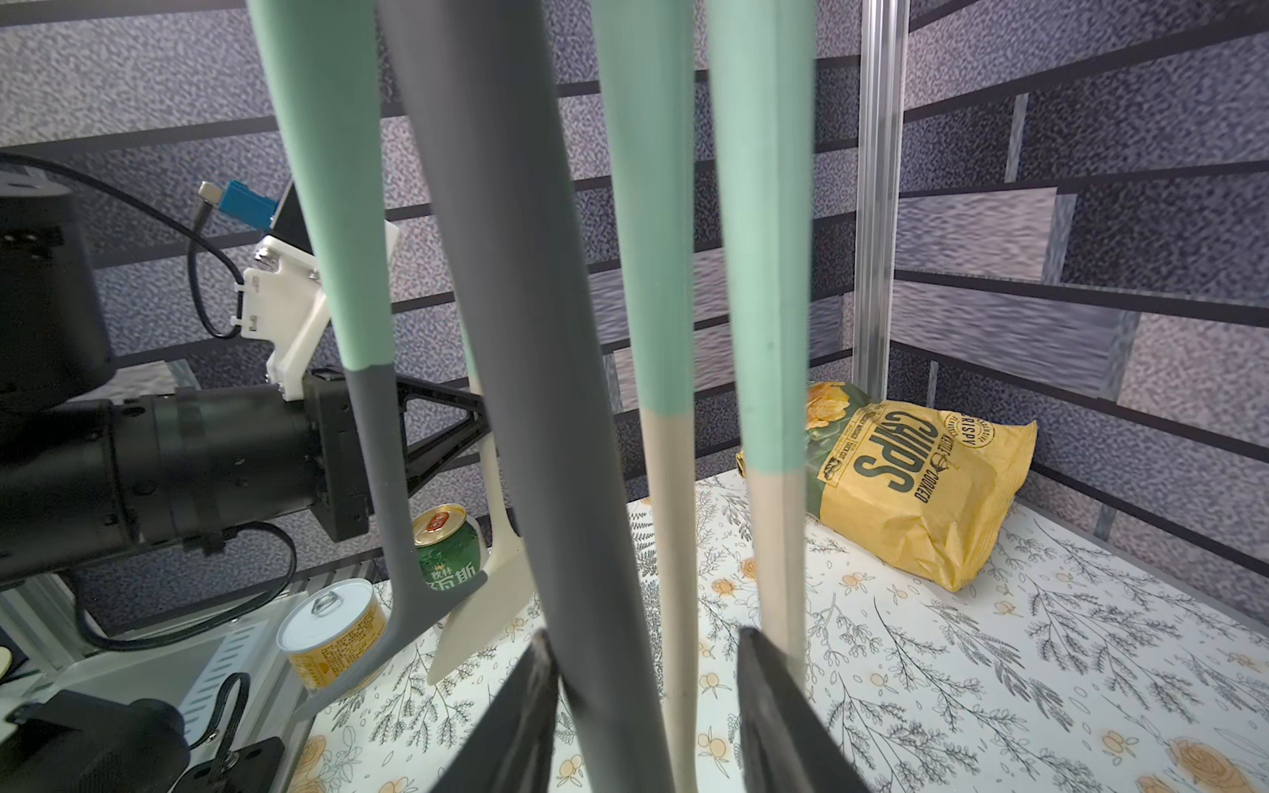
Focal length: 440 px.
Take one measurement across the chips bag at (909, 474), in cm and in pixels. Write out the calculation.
Actual size ~ 17.2 cm
Opposite edges: (891, 564), (923, 407)
Apparent size = sqrt((923 - 891)**2 + (564 - 407)**2) = 160 px
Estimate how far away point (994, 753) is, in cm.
28.2
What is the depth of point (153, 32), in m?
0.361
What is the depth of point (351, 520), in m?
0.197
